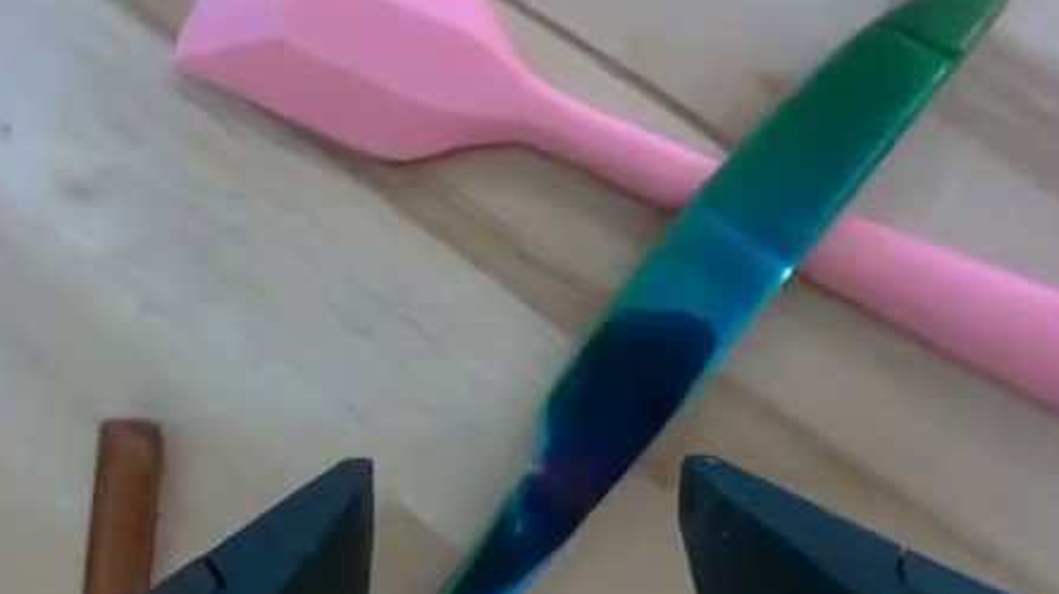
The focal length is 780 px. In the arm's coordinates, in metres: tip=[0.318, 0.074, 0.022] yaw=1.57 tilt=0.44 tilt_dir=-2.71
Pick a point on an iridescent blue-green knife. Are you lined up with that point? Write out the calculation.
Iridescent blue-green knife: at (714, 299)
Going straight down, the gripper lands at: (559, 478)
Error right in the picture ≈ 0.026 m
Error up in the picture ≈ 0.030 m
Picture right, in the arm's axes = (cos(yaw), sin(yaw)) = (cos(1.57), sin(1.57)) = (0.001, 1.000)
Picture up, in the arm's axes = (-sin(yaw), cos(yaw)) = (-1.000, 0.001)
Move = error right * picture right + error up * picture up = 0.026 * (0.001, 1.000) + 0.030 * (-1.000, 0.001) = (-0.030, 0.026) m
Goal = tip + move = (0.318, 0.074) + (-0.030, 0.026) = (0.288, 0.100) m
Distance to move = sqrt((-0.030)^2 + 0.026^2) = 0.040 m
Lined up (within 0.02 m)? 0.040 >= 0.02, so no
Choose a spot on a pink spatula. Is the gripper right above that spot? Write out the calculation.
Pink spatula: at (425, 48)
Going straight down, the gripper lands at: (559, 478)
Error right in the picture ≈ -0.025 m
Error up in the picture ≈ 0.078 m
Picture right, in the arm's axes = (cos(yaw), sin(yaw)) = (cos(1.57), sin(1.57)) = (0.001, 1.000)
Picture up, in the arm's axes = (-sin(yaw), cos(yaw)) = (-1.000, 0.001)
Move = error right * picture right + error up * picture up = -0.025 * (0.001, 1.000) + 0.078 * (-1.000, 0.001) = (-0.078, -0.025) m
Goal = tip + move = (0.318, 0.074) + (-0.078, -0.025) = (0.240, 0.049) m
Distance to move = sqrt((-0.078)^2 + (-0.025)^2) = 0.082 m
Lined up (within 0.02 m)? 0.082 >= 0.02, so no
